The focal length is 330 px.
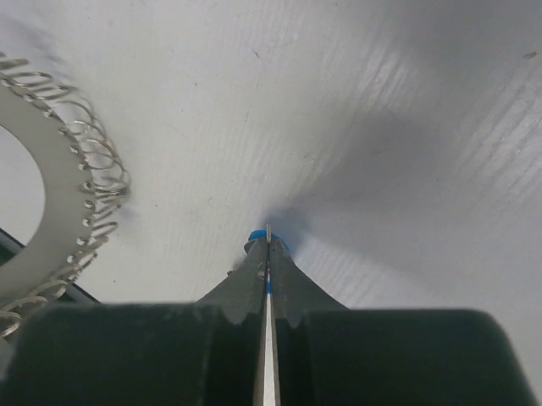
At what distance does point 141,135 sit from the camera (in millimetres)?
188

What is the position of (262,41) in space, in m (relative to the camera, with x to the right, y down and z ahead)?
(-0.004, -0.071, 0.140)

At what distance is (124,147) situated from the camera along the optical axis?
19.6cm

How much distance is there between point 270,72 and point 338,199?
64 mm

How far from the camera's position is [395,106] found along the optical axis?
0.128 metres

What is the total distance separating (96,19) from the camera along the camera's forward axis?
0.173 metres

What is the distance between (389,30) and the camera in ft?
0.393

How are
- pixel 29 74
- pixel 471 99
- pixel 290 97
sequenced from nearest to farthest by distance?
pixel 471 99 < pixel 290 97 < pixel 29 74

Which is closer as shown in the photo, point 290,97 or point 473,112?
point 473,112

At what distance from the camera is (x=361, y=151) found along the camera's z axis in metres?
0.139

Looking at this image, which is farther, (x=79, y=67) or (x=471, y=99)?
(x=79, y=67)

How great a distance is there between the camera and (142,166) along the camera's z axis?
0.642 feet

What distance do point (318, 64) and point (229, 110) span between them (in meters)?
0.048

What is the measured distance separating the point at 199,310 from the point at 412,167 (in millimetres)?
121

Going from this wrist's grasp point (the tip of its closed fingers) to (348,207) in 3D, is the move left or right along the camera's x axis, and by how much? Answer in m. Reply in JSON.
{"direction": "right", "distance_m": 0.036}

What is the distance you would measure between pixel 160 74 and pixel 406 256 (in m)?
0.149

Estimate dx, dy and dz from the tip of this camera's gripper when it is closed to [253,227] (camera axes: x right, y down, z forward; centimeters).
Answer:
(-0.8, -0.7, 2.7)

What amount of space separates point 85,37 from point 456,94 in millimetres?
188

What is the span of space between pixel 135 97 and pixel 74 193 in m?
0.062

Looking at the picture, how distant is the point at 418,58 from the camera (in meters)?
0.119

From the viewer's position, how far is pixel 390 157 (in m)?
0.135

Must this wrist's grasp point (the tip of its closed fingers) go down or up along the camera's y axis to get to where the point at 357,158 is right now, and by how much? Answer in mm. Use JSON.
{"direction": "up", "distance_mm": 38}

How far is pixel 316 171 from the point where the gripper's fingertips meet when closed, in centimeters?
4.0

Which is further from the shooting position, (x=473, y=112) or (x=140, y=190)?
(x=140, y=190)

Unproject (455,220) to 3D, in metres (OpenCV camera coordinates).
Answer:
(0.074, 0.005, 0.133)

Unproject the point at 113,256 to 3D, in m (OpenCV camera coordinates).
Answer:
(-0.115, 0.036, 0.240)

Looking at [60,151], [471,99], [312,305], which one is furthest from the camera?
[60,151]
